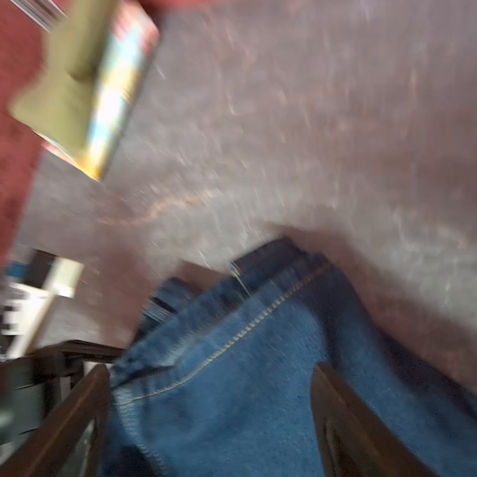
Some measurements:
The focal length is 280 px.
Query: Give the fingertip-relative position of the denim @ x=221, y=388, gripper frame. Use centimeters. Just the number. Use signs: + is left and down and forward.
Result: [-1.0, 9.5, 6.3]
Query: gripper-frame offset to the floral skirt @ x=117, y=96 (centimeters)? Just the number. Use signs: + is left and down and forward.
Result: [12.8, -5.7, 36.7]
Query: tool tip to the olive-green skirt @ x=70, y=83, distance please
Use centimeters. Just the number.
Result: 40.6
